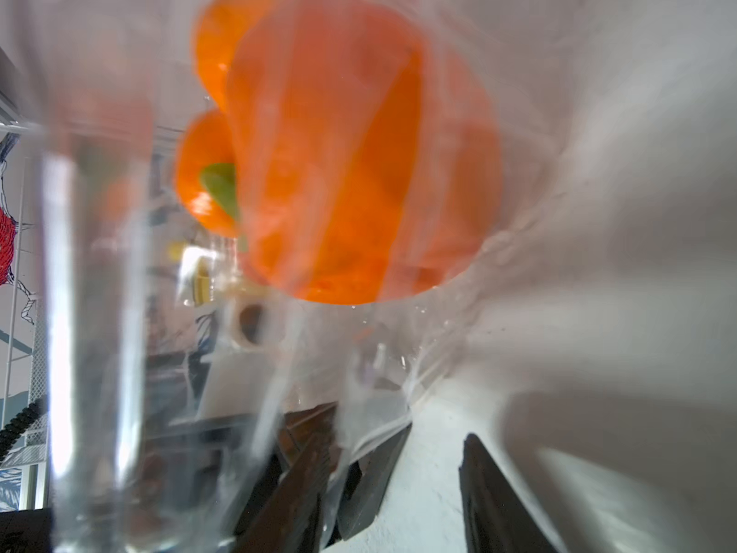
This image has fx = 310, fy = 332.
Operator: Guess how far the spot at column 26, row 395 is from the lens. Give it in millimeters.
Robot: 597 mm
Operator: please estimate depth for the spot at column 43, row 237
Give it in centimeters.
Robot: 62.4 cm
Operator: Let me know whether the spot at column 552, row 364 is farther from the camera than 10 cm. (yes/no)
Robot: no
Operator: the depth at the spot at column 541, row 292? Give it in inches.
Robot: 3.2 in
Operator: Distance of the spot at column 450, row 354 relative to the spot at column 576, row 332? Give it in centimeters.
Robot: 5.1 cm
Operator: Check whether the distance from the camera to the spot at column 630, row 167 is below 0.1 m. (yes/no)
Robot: yes
